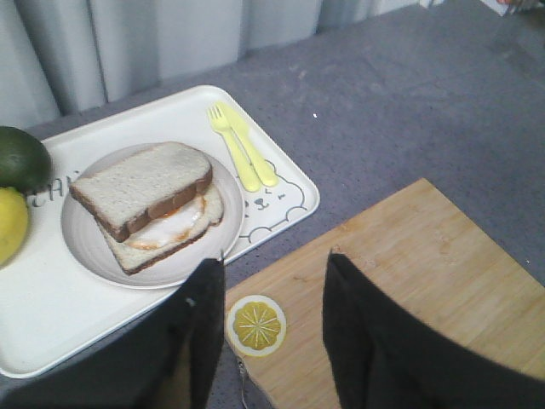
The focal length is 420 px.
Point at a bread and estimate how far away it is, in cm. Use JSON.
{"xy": [134, 191], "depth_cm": 44.4}
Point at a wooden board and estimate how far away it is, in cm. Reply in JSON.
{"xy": [413, 243], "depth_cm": 49.3}
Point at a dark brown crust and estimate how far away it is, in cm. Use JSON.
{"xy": [182, 196], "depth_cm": 44.6}
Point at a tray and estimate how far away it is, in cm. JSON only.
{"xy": [60, 308], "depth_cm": 40.5}
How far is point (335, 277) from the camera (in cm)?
10.4
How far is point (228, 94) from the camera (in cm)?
61.0
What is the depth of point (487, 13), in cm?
87.7
